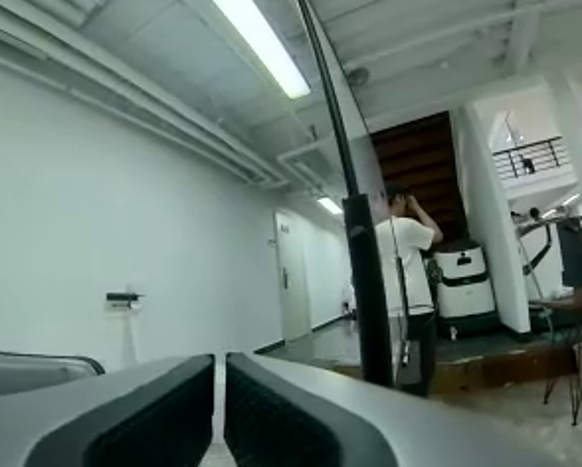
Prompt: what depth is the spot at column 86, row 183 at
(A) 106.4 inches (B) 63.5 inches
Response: B

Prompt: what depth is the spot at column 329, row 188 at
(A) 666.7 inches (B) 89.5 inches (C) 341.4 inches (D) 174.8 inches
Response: D

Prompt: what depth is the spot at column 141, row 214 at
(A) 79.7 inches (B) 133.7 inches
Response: A

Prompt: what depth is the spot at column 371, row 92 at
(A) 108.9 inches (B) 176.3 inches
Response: A

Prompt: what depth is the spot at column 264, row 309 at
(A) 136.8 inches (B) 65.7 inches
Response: A

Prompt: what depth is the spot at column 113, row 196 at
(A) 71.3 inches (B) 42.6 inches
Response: A

